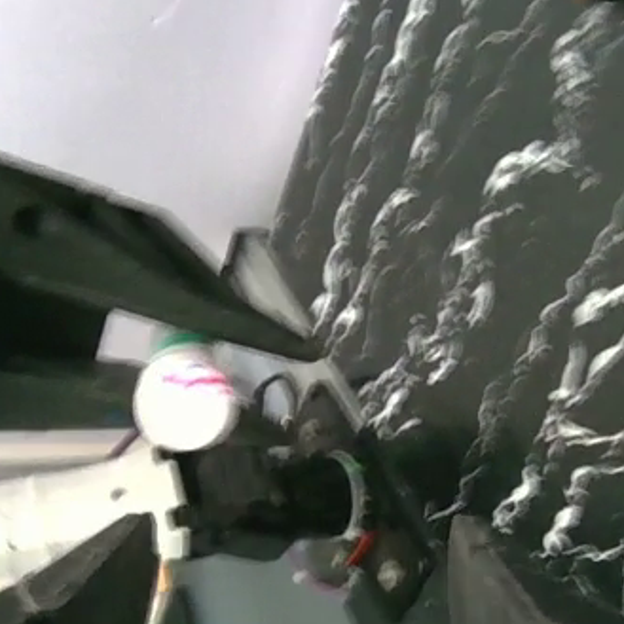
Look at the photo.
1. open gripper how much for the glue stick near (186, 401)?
1 in or so.
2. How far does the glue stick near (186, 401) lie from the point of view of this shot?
Maybe 8 in.
